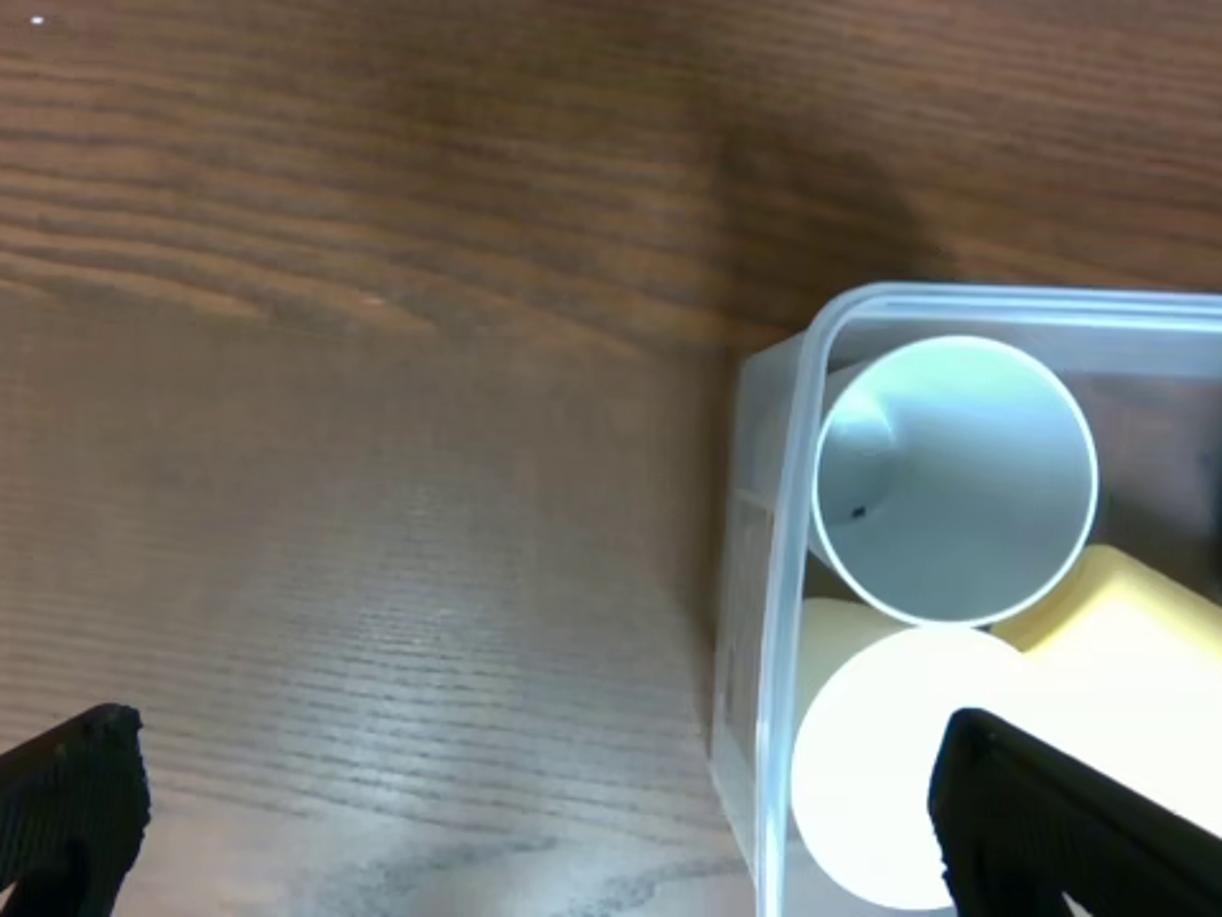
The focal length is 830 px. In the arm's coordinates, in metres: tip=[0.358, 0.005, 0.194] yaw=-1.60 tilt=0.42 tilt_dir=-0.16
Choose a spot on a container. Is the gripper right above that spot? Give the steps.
Container: pixel (1164, 398)
Spot straight below the gripper: (496, 531)
Gap right in the image ≈ 0.250 m
Gap up in the image ≈ 0.052 m
Image right, in the arm's axes = (cos(yaw), sin(yaw)) = (cos(-1.60), sin(-1.60)) = (-0.029, -1.000)
Image up, in the arm's axes = (-sin(yaw), cos(yaw)) = (1.000, -0.029)
Move = gap right × image right + gap up × image up = 0.250 × (-0.029, -1.000) + 0.052 × (1.000, -0.029) = (0.045, -0.252) m
Target = tip + move = (0.358, 0.005) + (0.045, -0.252) = (0.403, -0.247) m
Length of the move = √(0.045² + (-0.252)²) = 0.256 m
Lined up (within 0.02 m)? 0.256 ≥ 0.02, so no
